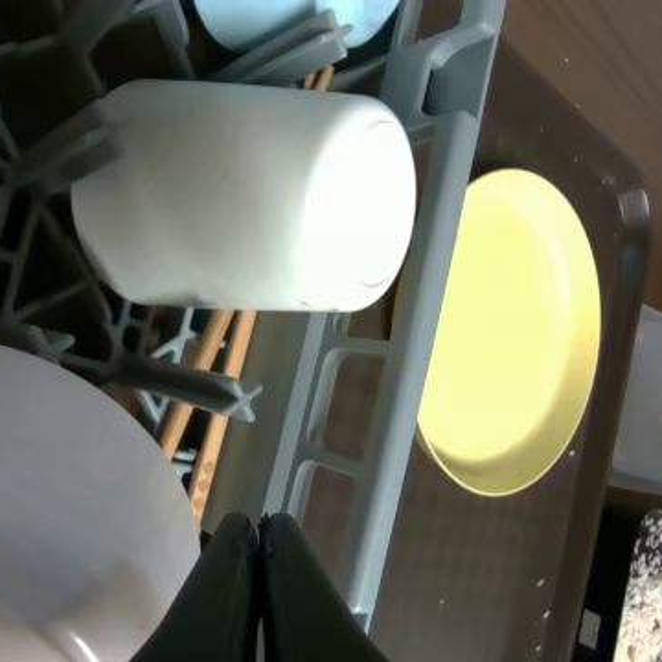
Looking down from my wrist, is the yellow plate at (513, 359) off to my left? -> No.
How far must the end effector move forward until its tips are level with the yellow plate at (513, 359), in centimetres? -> 26.0 centimetres.
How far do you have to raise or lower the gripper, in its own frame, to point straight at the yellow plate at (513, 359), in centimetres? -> Down by 10.9 centimetres.
